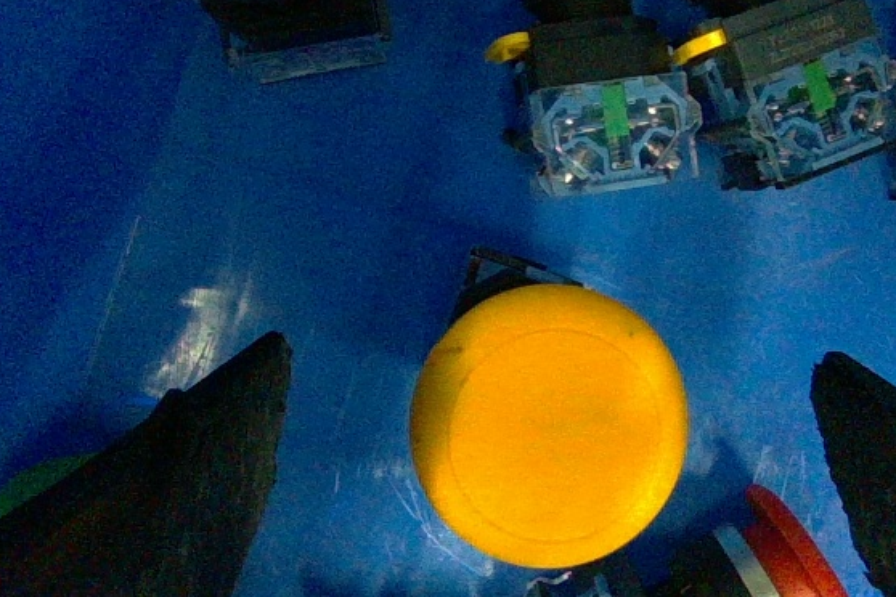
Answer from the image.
### From the camera, how far is the red button at (x=761, y=551)? Round it.
0.14 m

### To grasp the yellow button at (x=549, y=426), what opening width is needed? Round it.
0.04 m

### distance from camera to the yellow button at (x=549, y=426)? Round it.
0.08 m

